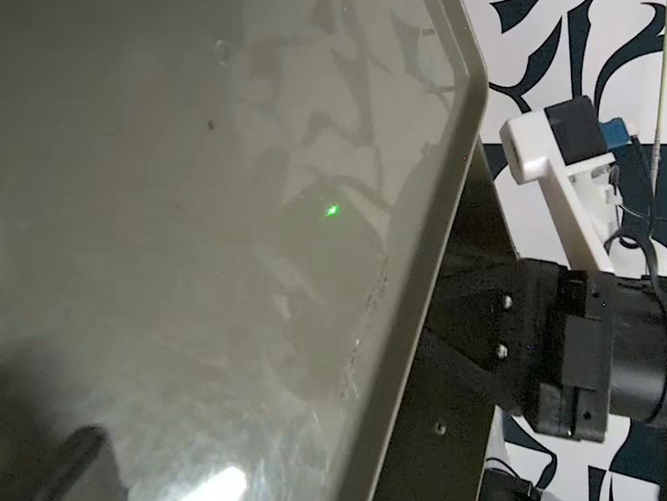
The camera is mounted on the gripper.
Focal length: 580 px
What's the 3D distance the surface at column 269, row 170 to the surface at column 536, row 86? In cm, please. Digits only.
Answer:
70.2
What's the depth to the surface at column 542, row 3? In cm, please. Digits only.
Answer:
70.5
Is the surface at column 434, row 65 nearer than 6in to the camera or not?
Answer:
nope
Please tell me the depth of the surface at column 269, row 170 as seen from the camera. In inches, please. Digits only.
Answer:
5.2
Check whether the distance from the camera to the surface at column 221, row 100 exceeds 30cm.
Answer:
nope
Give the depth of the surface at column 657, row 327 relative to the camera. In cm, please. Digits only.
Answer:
25.4
